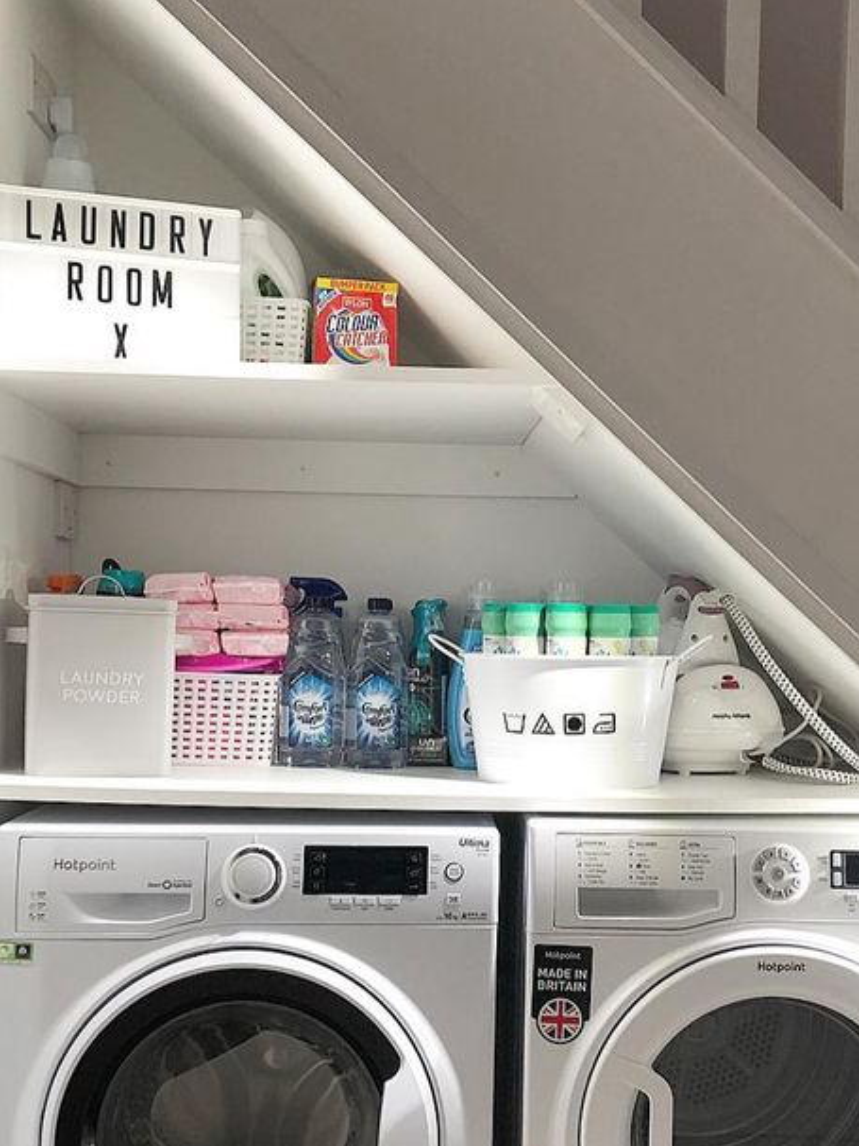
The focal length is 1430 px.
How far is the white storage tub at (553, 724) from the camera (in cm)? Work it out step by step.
Opposite edges: (469, 720), (670, 723)
Physical size parallel to the image plane ≈ 29.3 cm
Size in the image = √((670 − 469)² + (723 − 720)²) = 201 px
Distance = focal length × physical size ÷ size in the image = 1430 × 29.3 ÷ 201 = 208.5 cm
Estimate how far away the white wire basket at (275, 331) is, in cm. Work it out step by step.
Opposite edges: (240, 331), (309, 331)
Physical size parallel to the image plane ≈ 10.6 cm
Size in the image = 309 − 240 = 69 px
Distance = focal length × physical size ÷ size in the image = 1430 × 10.6 ÷ 69 = 219.7 cm
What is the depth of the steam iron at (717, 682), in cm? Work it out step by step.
Opposite edges: (716, 591), (698, 774)
Physical size parallel to the image plane ≈ 29.3 cm
Size in the image = √((716 − 698)² + (774 − 591)²) = 184 px
Distance = focal length × physical size ÷ size in the image = 1430 × 29.3 ÷ 184 = 227.7 cm
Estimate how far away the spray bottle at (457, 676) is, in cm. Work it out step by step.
Opposite edges: (476, 585), (461, 771)
Physical size parallel to the image plane ≈ 30.5 cm
Size in the image = √((476 − 461)² + (771 − 585)²) = 187 px
Distance = focal length × physical size ÷ size in the image = 1430 × 30.5 ÷ 187 = 233.2 cm
